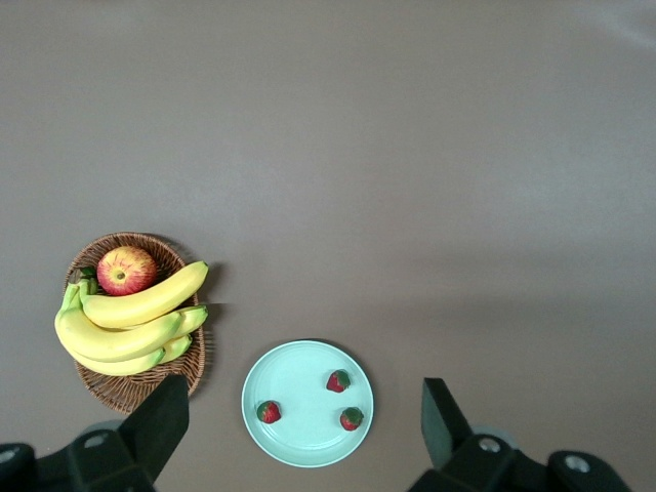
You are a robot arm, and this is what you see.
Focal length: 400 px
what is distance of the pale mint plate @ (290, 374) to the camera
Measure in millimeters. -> Approximately 613mm.
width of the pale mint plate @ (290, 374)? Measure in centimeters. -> Approximately 19.9cm.
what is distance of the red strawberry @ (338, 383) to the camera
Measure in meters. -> About 0.587m from the camera.
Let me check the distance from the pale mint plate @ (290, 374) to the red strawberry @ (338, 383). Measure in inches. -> Straight line: 3.1in.
